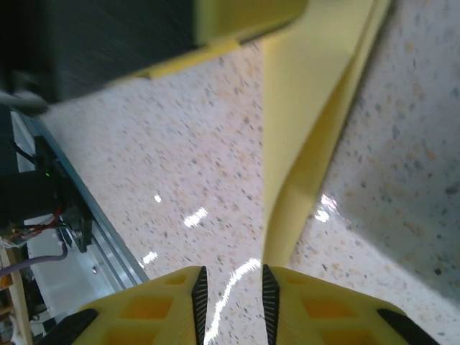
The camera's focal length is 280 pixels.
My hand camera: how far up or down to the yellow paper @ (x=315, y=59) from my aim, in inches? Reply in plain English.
Target offset 2.6 inches up.

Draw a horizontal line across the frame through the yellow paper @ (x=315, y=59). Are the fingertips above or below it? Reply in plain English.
The fingertips appear below the yellow paper @ (x=315, y=59) in the frame.

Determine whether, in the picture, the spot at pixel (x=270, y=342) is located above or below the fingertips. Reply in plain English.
The spot at pixel (x=270, y=342) appears below the fingertips in the picture.

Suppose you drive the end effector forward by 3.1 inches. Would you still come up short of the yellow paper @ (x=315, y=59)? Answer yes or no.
no

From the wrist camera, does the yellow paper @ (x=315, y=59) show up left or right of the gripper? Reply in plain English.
That's right.

